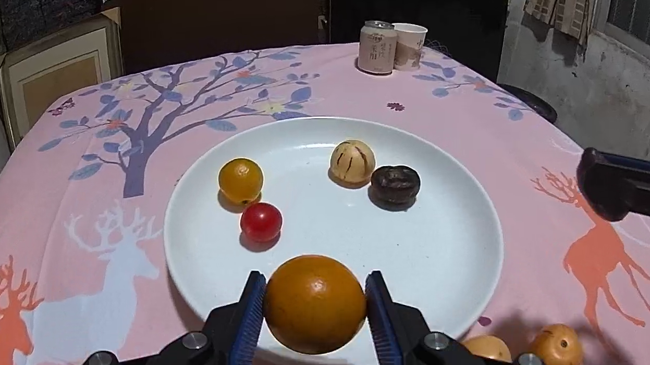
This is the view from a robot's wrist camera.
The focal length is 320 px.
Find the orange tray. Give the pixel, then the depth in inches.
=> The camera can't see the orange tray from here.
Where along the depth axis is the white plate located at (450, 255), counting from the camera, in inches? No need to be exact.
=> Around 9 inches.
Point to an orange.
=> (315, 304)
